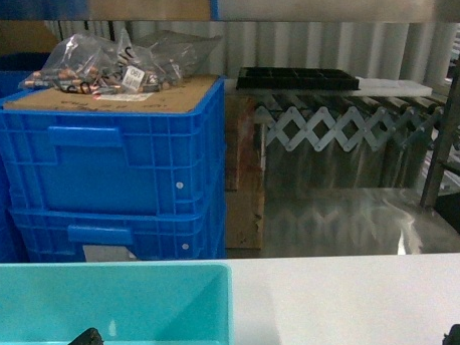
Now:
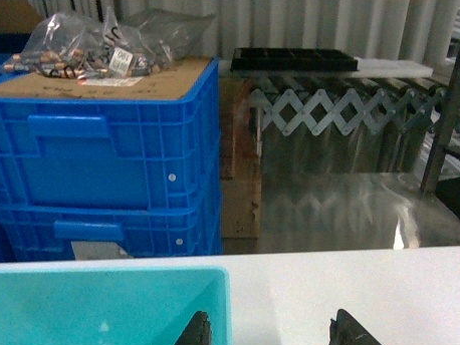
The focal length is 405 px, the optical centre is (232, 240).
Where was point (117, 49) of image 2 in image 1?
[129, 67]
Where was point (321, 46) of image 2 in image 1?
[324, 66]
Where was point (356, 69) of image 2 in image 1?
[357, 88]
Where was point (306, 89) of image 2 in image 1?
[309, 107]
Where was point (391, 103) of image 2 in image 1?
[391, 121]
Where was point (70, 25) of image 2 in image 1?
[87, 45]
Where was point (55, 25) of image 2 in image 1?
[73, 45]
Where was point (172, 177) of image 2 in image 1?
[179, 184]
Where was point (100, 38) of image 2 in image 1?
[115, 57]
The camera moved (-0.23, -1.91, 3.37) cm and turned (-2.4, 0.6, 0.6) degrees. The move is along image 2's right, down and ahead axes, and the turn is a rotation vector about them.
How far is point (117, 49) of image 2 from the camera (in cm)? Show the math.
In image 1: (129, 67)
Lens distortion: small
With the camera's turn undone = (129, 67) rotated by (2.4, -0.6, -0.6) degrees = (121, 47)
Parallax in x = 121 - 117 = 4 px, too small to triangulate
Depth by eye ≈ 71.1 cm
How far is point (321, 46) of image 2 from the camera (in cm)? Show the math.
In image 1: (324, 66)
Lens distortion: small
With the camera's turn undone = (324, 66) rotated by (2.4, -0.6, -0.6) degrees = (319, 45)
Parallax in x = 319 - 321 = -2 px, too small to triangulate
Depth by eye ≈ 197.8 cm
